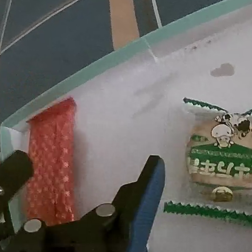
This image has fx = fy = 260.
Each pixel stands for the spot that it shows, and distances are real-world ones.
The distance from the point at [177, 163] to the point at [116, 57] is 9cm.
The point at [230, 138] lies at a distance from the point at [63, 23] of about 22cm.
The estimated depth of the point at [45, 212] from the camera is 20cm.
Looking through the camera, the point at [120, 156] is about 20cm away.
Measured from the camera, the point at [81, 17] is 26cm away.
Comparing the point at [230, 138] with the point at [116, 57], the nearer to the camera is the point at [230, 138].
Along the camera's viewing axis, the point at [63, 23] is 27cm out.
